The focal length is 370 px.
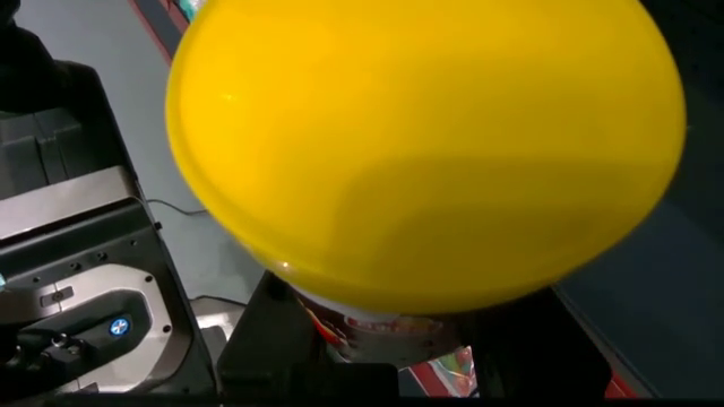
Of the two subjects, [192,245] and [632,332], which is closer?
[632,332]

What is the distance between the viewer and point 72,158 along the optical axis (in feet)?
1.39

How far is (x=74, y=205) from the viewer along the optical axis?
15.39 inches

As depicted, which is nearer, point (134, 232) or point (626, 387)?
point (626, 387)

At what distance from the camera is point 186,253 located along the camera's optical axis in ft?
4.09

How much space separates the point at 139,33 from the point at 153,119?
1.866ft

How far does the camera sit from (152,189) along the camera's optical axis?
1360 mm

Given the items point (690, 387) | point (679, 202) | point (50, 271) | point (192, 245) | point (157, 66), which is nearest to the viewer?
point (690, 387)

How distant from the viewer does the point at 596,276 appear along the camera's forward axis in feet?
0.83

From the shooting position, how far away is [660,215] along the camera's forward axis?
288 millimetres

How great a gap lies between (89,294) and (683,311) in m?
0.50

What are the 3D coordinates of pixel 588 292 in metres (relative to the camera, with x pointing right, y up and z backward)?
(0.152, -0.058, -0.247)

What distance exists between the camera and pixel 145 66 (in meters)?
1.67

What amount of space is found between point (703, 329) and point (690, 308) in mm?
14

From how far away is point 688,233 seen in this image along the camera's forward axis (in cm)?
27.8

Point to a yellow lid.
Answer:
(424, 147)

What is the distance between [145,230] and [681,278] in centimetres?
49.1

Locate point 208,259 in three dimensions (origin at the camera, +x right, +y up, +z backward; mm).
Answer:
(-501, -182, -1234)
